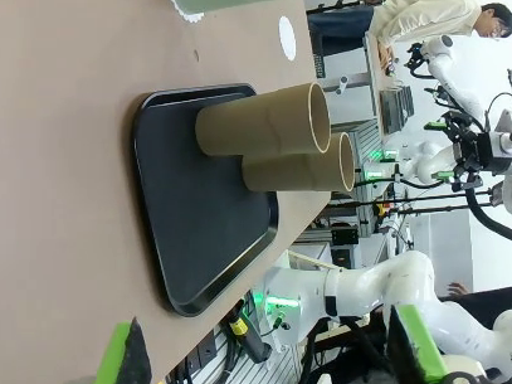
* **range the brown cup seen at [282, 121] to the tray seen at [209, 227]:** 7.0 in
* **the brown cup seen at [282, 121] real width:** 2.9 in
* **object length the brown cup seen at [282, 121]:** 6.7 in
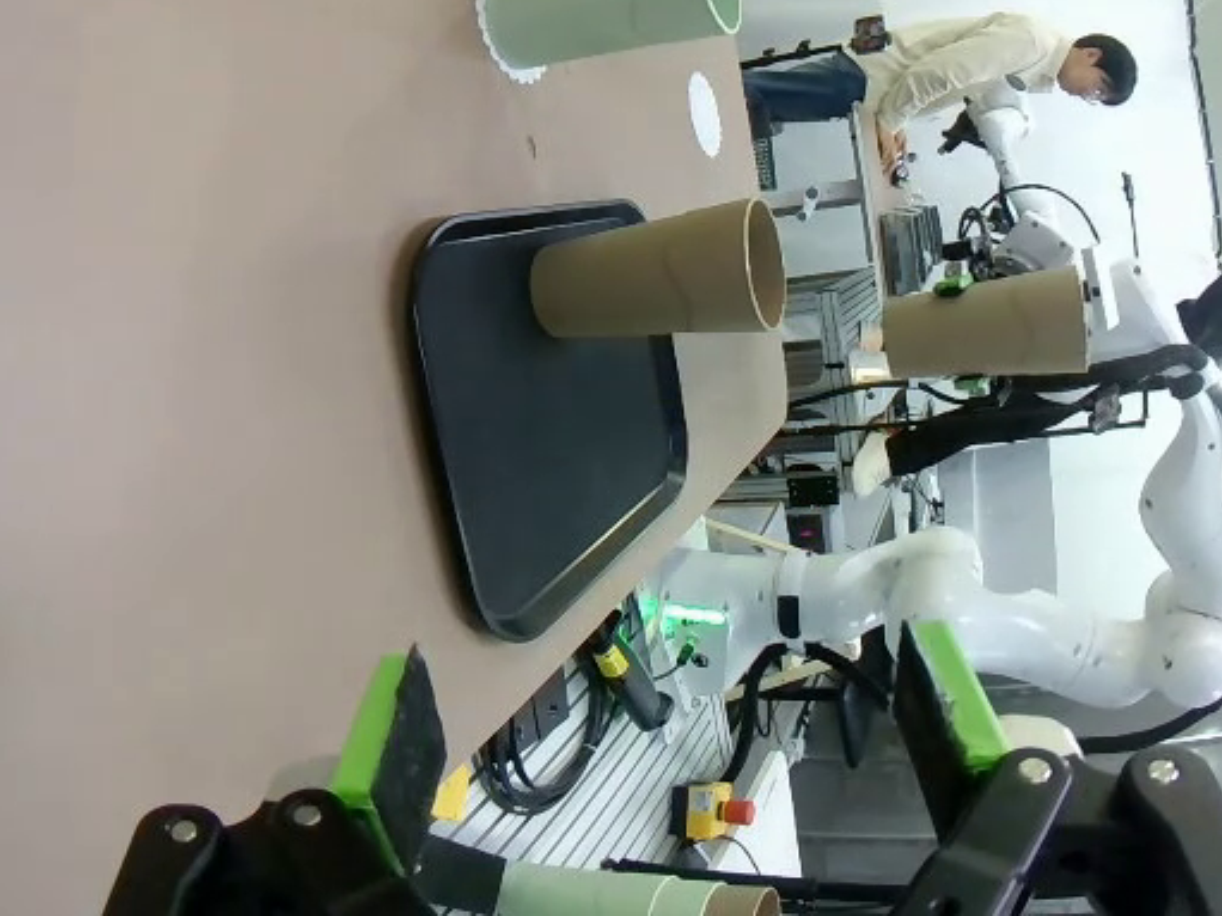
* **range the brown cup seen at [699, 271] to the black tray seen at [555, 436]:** 6.4 in
